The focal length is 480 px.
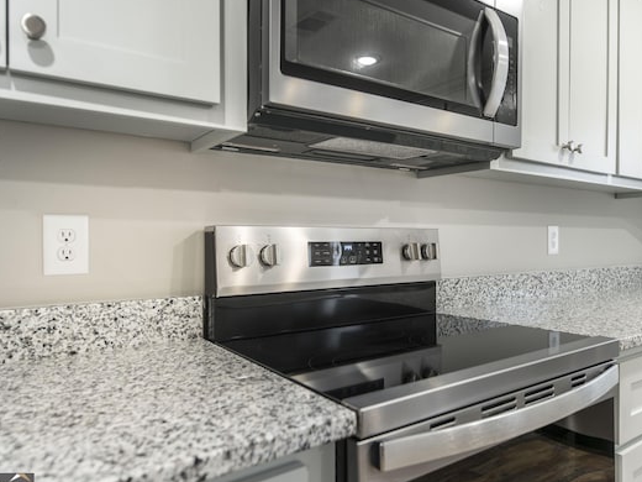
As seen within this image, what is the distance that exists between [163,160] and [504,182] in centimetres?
115

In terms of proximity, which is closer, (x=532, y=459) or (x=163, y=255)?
(x=532, y=459)

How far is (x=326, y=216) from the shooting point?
1.27m

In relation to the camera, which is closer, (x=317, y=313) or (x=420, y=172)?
(x=317, y=313)

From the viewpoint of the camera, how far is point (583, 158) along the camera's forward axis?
1.44 m

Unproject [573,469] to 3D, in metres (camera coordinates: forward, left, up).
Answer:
(0.93, -0.50, -0.45)

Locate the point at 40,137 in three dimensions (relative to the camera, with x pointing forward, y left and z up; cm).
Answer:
(94, 53, 19)

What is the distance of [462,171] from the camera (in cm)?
131

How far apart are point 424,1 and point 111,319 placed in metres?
0.91

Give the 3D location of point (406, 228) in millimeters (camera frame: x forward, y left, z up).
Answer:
(1337, -242, 36)

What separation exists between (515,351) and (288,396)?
1.58 feet

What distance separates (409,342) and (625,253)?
5.46ft

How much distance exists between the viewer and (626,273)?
2069 millimetres

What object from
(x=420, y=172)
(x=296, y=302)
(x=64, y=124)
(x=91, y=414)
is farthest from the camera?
(x=420, y=172)

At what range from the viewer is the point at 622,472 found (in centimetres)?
102

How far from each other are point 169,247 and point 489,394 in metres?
0.71

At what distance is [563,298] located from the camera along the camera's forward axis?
67.3 inches

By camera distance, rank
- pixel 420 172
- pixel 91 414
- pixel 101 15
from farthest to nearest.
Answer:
pixel 420 172 > pixel 101 15 > pixel 91 414

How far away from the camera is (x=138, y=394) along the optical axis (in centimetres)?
69

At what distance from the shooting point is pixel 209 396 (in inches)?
26.7

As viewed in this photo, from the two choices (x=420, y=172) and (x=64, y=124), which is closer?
(x=64, y=124)

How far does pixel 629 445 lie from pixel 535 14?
113cm

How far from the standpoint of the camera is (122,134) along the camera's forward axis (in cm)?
101
